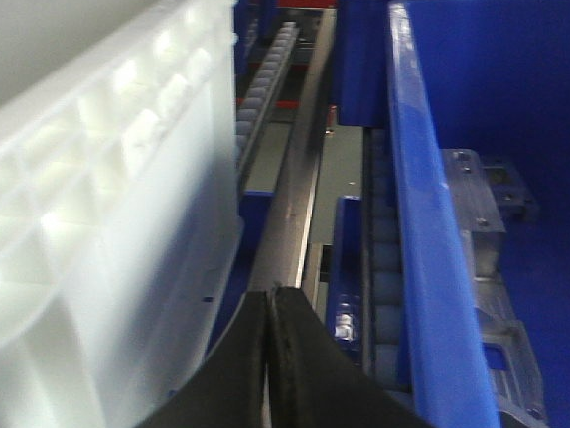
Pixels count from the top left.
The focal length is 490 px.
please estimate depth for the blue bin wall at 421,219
18.6 centimetres.
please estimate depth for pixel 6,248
12.6 centimetres.
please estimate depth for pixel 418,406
13.3 centimetres.
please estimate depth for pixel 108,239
19.2 centimetres.
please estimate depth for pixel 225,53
31.6 centimetres.
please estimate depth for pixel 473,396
13.3 centimetres.
